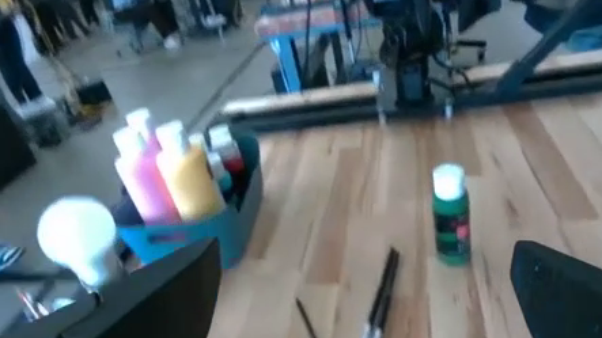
Check if the point at [148, 54] is closer to camera than the point at [286, 311]. Return a boolean. -> False
Find the distance between the point at [98, 129] and the camera. (Unit: cm) Roughly is fine. Write numbers in words. -> Three hundred eighty-four centimetres.
Camera-to-point at [488, 189] range (cm)? Roughly is fine. Write numbers in words. -> Fifty-one centimetres.
What is the true 3D distance from the point at [148, 54] to the point at [275, 156] (cm)? Roughly is fine. Write numbers in words. -> Five hundred twenty-three centimetres.
Find the real distance, not the image one, between the point at [98, 129] and the point at [286, 311]. (Unit: cm) Roughly is fine. Write numbers in words. -> Three hundred eighty-four centimetres.
